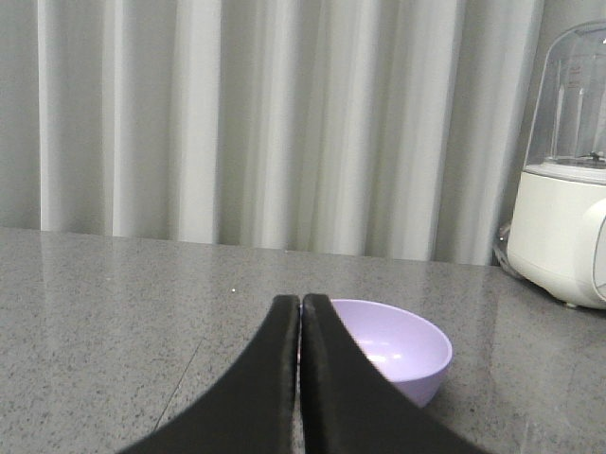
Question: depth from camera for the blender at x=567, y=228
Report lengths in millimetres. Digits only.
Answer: 600

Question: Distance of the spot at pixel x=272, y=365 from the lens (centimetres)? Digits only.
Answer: 8.3

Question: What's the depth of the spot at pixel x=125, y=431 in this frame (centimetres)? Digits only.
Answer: 32.5

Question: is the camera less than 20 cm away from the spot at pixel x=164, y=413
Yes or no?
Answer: no

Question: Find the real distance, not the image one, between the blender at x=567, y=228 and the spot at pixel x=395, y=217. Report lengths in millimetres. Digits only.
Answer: 283

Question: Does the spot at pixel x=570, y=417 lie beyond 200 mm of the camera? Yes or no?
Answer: yes

